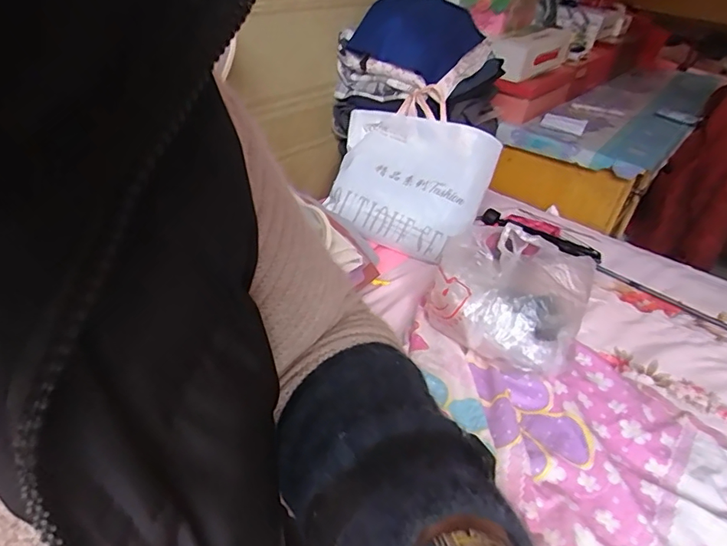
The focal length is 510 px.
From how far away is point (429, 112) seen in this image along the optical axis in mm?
1015

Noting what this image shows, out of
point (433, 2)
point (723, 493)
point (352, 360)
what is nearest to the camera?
point (352, 360)

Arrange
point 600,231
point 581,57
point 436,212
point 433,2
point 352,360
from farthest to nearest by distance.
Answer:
point 581,57 > point 600,231 > point 433,2 > point 436,212 > point 352,360

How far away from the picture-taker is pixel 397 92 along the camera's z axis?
103.9cm

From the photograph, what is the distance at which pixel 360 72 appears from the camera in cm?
107.0

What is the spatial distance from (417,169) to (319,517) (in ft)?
2.883

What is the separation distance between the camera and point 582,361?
82.6 cm

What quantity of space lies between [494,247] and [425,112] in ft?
1.155

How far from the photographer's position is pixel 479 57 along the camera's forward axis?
3.656 ft

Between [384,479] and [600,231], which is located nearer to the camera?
[384,479]

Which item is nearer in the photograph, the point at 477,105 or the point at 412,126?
the point at 412,126

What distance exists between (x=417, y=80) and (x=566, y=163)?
50.9cm

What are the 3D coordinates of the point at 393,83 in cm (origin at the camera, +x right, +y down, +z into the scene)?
(5.9, -38.8, 104.1)

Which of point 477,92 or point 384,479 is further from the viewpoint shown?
point 477,92

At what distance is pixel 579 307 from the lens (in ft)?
2.469

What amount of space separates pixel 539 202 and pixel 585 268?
67.7 centimetres

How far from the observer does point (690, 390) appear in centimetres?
85.1

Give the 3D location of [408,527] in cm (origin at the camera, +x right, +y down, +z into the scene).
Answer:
(1.3, 7.7, 15.5)

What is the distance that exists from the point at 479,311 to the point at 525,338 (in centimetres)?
7.2

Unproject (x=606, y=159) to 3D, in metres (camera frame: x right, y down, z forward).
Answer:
(0.567, -0.267, 1.232)

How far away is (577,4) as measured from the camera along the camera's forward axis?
1.866 meters

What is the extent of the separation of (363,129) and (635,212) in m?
1.039

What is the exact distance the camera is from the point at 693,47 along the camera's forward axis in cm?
226.8
